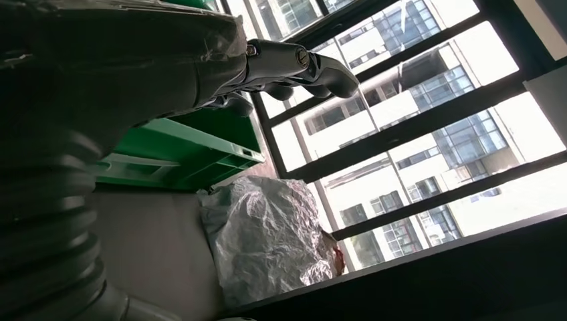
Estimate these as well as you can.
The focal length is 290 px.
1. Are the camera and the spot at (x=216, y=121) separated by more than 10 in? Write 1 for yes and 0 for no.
1
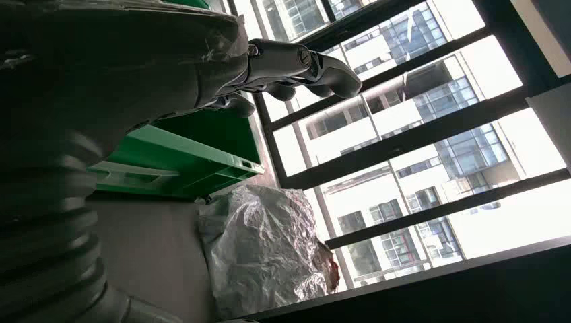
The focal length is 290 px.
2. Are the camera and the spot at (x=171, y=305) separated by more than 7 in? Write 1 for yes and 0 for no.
1
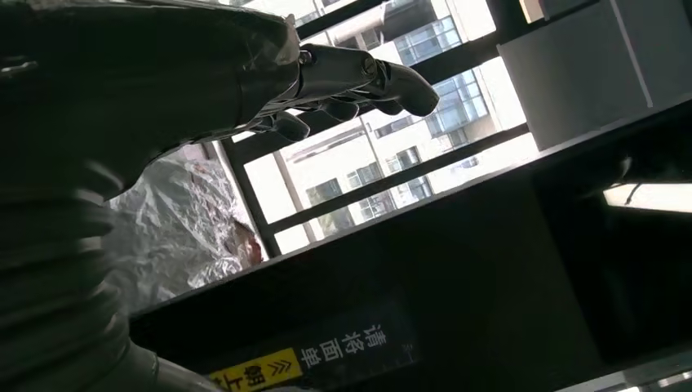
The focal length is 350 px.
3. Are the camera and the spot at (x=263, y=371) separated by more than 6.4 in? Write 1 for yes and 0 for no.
1
